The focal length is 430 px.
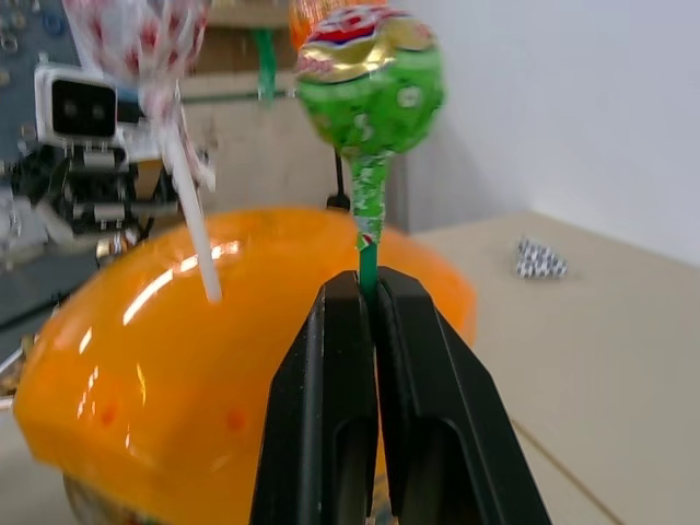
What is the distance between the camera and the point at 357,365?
0.204 feet

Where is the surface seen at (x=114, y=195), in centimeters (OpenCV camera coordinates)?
(-14.5, -4.2, 27.1)

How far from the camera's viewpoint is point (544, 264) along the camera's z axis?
0.550 m

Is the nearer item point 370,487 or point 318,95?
point 370,487

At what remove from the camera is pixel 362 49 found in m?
0.085

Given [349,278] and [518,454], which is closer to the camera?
[518,454]

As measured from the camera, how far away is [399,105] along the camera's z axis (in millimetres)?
85

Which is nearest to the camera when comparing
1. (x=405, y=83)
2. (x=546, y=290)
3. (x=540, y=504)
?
(x=540, y=504)

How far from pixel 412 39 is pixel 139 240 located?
0.250 metres

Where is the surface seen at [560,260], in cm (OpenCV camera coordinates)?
(28.0, -0.2, 55.4)

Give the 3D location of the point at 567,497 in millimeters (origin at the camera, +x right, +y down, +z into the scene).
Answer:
(139, 146, 265)

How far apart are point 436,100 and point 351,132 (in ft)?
0.063

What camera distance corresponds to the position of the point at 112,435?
131mm

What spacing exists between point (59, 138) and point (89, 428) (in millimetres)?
191

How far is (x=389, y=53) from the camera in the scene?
84 millimetres

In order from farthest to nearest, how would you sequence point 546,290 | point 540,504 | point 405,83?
point 546,290, point 405,83, point 540,504

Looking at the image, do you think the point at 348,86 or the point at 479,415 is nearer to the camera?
the point at 479,415

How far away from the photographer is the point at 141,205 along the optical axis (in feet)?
0.918

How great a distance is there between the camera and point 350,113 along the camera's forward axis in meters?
0.085

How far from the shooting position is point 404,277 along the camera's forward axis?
0.290 feet

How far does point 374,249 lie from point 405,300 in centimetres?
1.5

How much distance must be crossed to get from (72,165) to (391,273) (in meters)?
0.245
